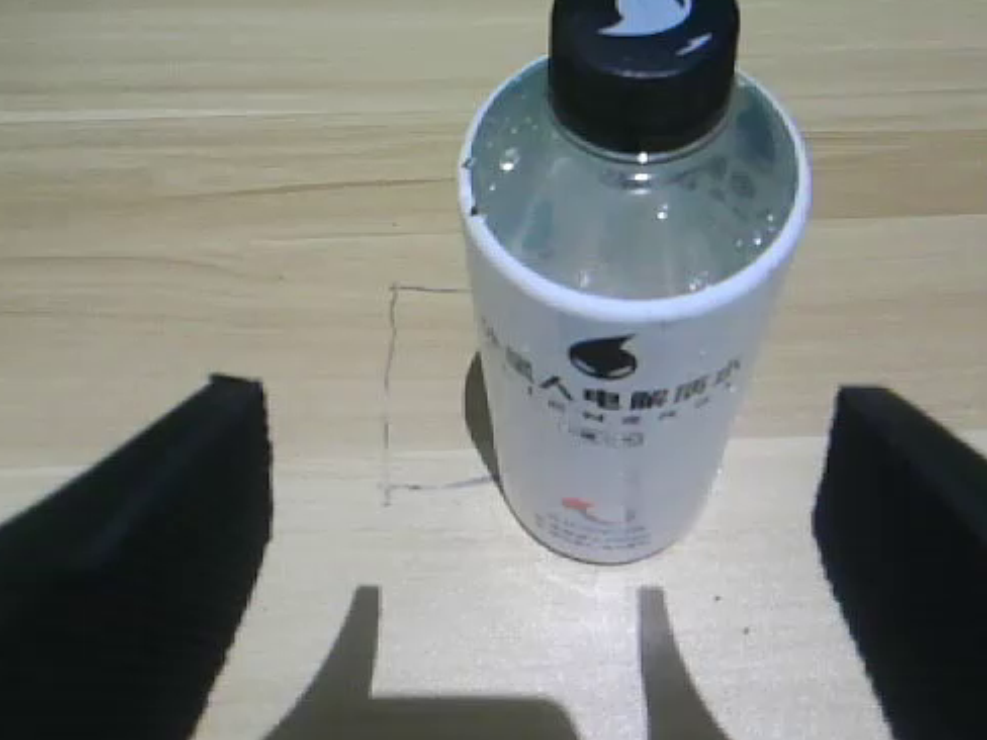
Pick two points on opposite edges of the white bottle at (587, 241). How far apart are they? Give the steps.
Physical size ≈ 5.9 cm
Endpoints: (459, 196), (769, 307)
Apparent size = √((769 - 459)² + (307 - 196)²) = 329 px
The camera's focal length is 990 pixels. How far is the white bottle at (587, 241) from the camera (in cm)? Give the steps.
Distance = focal length × physical size / apparent size = 990 × 5.9 / 329 = 17.8 cm
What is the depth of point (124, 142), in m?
0.38
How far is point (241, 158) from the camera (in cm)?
37.7
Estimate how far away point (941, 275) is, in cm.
34.3
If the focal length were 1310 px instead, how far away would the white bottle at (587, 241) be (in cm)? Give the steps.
Distance = focal length × physical size / apparent size = 1310 × 5.9 / 329 = 23.5 cm
